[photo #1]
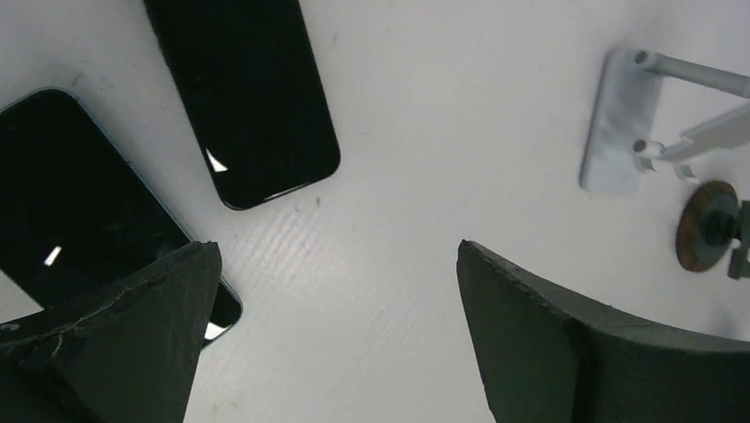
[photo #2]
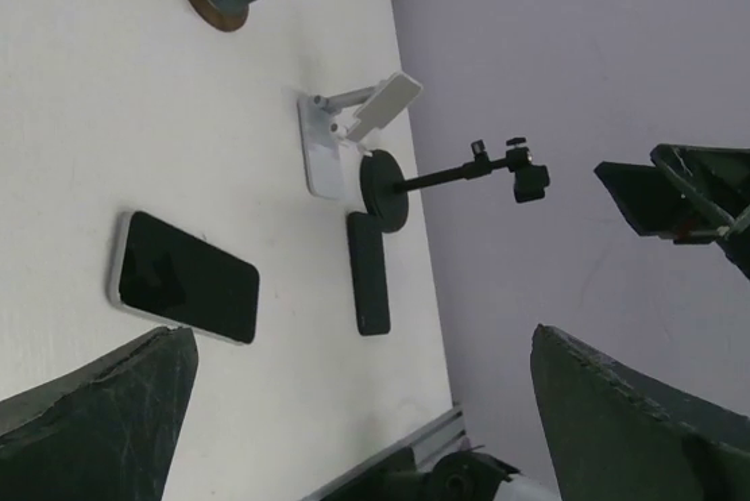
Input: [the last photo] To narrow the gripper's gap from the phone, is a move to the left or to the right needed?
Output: left
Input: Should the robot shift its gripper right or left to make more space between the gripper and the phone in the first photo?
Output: right
